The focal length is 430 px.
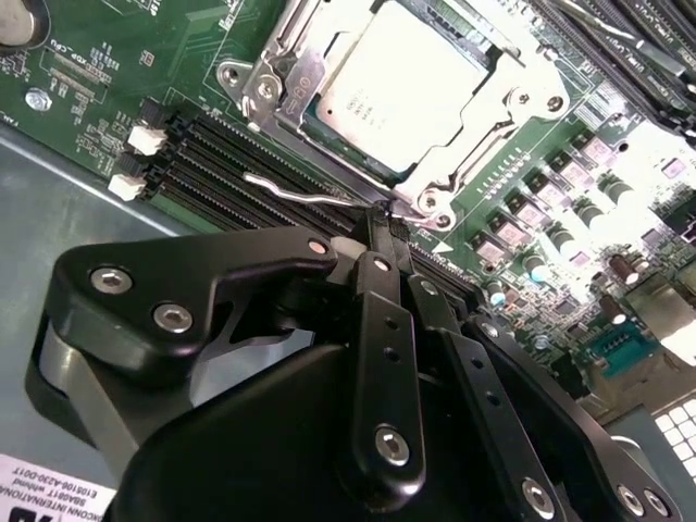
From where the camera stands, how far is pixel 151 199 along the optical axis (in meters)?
0.167

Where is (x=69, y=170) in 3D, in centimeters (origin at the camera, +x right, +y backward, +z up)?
(-10.4, -16.0, 3.3)

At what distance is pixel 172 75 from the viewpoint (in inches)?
5.67

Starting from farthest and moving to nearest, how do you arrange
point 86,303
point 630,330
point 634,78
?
point 630,330 → point 634,78 → point 86,303

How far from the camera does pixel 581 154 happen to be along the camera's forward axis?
0.153 m

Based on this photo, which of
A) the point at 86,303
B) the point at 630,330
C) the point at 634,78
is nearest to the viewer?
the point at 86,303

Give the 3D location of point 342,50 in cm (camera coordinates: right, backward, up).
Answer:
(-0.1, -13.1, 6.4)

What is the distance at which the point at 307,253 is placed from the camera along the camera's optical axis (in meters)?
0.107

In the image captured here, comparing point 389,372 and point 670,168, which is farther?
point 670,168

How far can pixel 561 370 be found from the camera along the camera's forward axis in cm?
20.9

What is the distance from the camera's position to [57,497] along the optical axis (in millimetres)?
92

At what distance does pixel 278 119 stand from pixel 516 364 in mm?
105

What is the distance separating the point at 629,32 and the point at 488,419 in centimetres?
12.8

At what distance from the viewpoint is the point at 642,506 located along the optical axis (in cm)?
7.7

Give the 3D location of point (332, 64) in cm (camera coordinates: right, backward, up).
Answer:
(-0.5, -13.4, 6.1)

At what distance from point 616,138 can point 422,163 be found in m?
0.070

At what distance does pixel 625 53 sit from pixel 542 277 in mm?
84

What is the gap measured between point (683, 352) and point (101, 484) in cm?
20.2

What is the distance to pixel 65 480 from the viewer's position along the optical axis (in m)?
0.095

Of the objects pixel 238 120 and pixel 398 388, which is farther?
pixel 238 120

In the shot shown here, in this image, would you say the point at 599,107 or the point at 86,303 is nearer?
the point at 86,303

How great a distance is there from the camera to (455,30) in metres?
0.130

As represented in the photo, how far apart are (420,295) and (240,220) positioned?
85 millimetres
